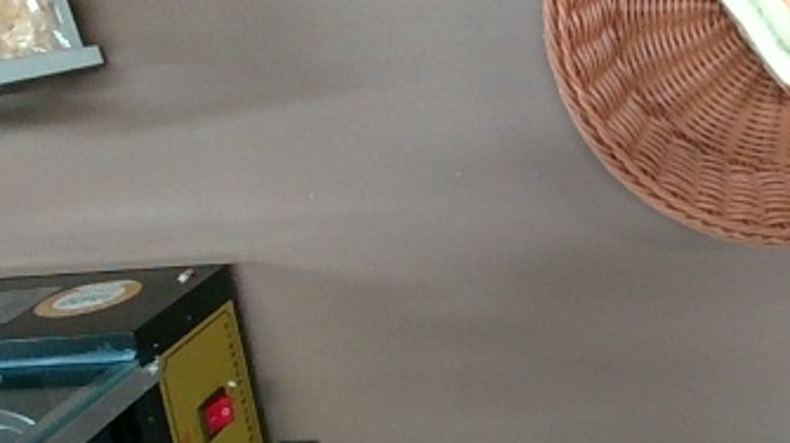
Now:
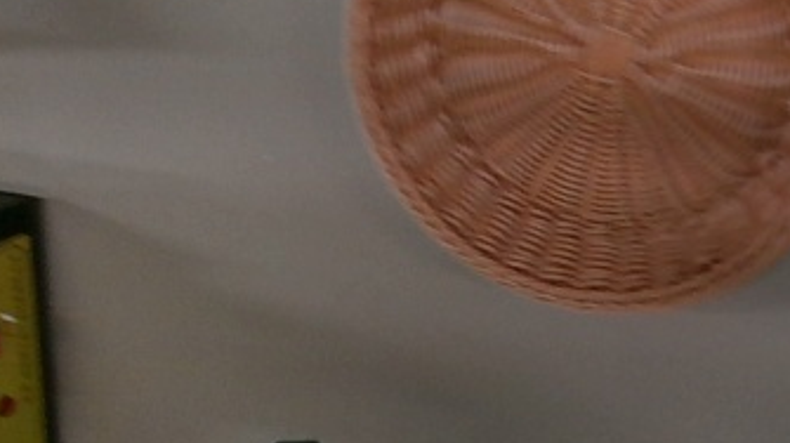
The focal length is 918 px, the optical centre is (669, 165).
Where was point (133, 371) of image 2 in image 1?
[349, 415]
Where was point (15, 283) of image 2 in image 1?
[231, 349]
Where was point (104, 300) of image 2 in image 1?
[311, 351]
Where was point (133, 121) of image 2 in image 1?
[316, 168]
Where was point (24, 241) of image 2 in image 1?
[230, 307]
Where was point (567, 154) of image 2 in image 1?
[757, 107]
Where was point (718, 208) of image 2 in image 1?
out of view
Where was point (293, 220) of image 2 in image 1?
[491, 230]
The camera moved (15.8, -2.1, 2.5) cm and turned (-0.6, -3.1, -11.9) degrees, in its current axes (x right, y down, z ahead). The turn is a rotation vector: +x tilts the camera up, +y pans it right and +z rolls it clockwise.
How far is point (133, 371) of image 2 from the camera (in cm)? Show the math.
Same point in image 1: (349, 415)
Lens distortion: small
Corrected for the turn = (349, 415) rotated by (0.6, 3.1, 11.9) degrees = (362, 336)
Disparity in x = 362 - 133 = 229 px
Pixels from centre = 362 - 669 = -307 px
Depth = (focal length * move right - pixels from centre * move ahead) / disparity = (918 * 15.8 - (-307) * 2.5) / 229 = (14504.4 - (-767.5)) / 229 = 15271.9 / 229 = 66.7 cm
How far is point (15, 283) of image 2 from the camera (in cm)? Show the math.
Same point in image 1: (231, 349)
Lens distortion: small
Corrected for the turn = (231, 349) rotated by (0.6, 3.1, 11.9) degrees = (264, 248)
Disparity in x = 264 - 15 = 249 px
Pixels from centre = 264 - 669 = -405 px
Depth = (focal length * move right - pixels from centre * move ahead) / disparity = (918 * 15.8 - (-405) * 2.5) / 249 = (14504.4 - (-1012.5)) / 249 = 15516.9 / 249 = 62.3 cm
